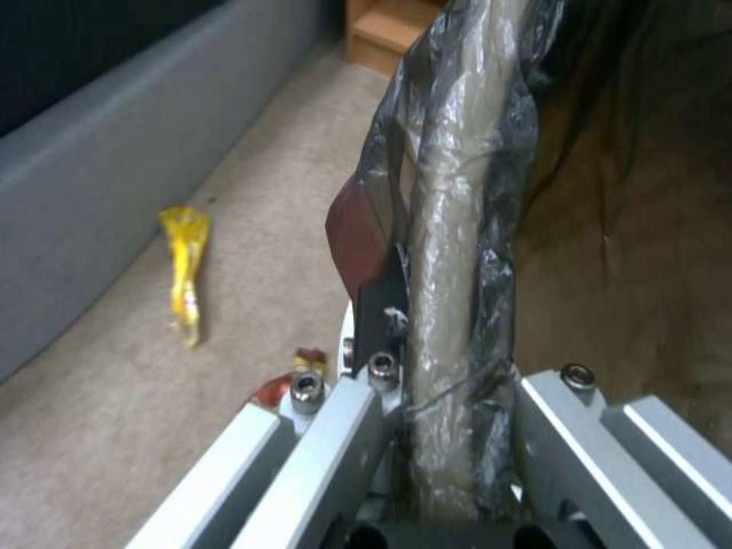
Q: Find the distance between the surface at column 251, row 278 and the camera. (Unit: centimetres)
A: 53.9
Q: Find the distance between the surface at column 224, row 296 and the camera. (Unit: centimetres)
A: 52.2
Q: Find the distance between the surface at column 56, row 24 and the camera. (Unit: centimetres)
A: 37.1
